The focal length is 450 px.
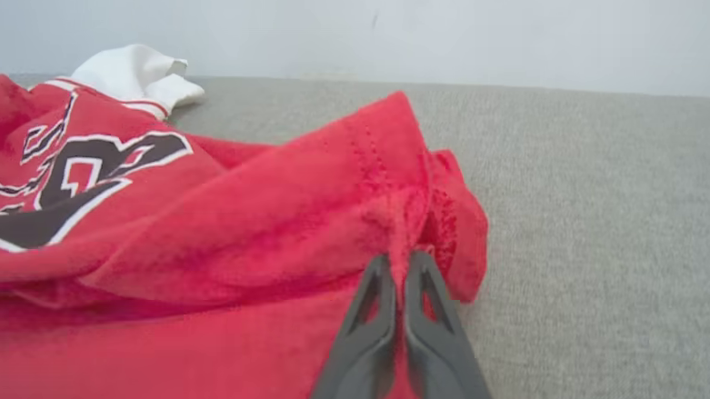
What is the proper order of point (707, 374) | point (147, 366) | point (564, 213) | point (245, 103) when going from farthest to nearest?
1. point (245, 103)
2. point (564, 213)
3. point (147, 366)
4. point (707, 374)

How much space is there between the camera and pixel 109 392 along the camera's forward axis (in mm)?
162

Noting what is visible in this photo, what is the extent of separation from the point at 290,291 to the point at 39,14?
2.272 ft

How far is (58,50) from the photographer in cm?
69.5

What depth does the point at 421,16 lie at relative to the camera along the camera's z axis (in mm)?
511

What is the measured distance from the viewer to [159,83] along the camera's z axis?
364 mm

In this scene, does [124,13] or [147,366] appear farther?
[124,13]

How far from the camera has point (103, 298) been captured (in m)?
0.185

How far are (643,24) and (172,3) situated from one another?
538 millimetres

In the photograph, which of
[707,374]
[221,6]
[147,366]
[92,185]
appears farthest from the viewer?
[221,6]

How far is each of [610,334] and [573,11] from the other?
0.412 metres

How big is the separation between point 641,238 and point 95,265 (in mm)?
225

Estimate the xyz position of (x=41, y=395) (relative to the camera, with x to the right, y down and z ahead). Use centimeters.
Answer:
(-11.2, 7.1, 16.5)

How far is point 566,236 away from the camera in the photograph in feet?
0.630

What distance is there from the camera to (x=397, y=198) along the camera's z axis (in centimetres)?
15.2

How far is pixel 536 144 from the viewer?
0.259 meters

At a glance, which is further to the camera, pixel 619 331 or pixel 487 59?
pixel 487 59

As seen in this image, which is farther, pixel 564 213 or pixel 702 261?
pixel 564 213

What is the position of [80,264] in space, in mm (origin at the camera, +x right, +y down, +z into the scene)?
(-100, 25, 175)

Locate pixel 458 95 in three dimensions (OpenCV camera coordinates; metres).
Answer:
(0.077, -0.076, 0.331)

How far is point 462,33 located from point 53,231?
43.7 cm

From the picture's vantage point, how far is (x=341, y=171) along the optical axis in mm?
159

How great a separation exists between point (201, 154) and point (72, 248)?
0.241 ft
